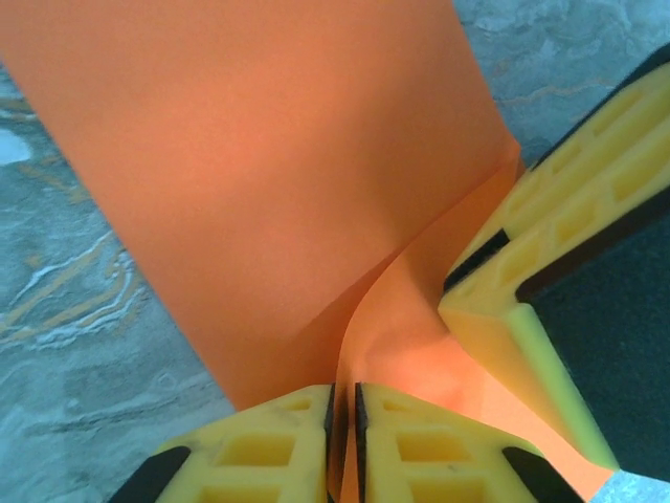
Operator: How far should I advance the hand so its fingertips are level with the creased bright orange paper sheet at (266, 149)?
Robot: Approx. 0.9 inches.
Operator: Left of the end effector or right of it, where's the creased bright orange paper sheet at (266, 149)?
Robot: left
